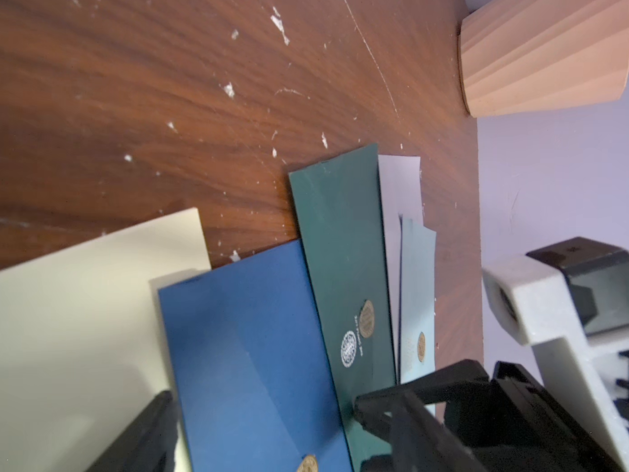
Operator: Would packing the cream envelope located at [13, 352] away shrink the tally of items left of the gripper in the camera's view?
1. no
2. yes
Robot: 2
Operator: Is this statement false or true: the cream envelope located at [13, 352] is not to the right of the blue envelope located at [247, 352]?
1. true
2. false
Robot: 1
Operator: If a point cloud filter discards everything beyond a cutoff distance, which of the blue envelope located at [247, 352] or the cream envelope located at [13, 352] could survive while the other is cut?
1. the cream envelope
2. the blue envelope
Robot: 1
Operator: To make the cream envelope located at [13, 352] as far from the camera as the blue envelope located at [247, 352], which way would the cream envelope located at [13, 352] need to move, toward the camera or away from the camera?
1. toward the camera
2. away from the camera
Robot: 2
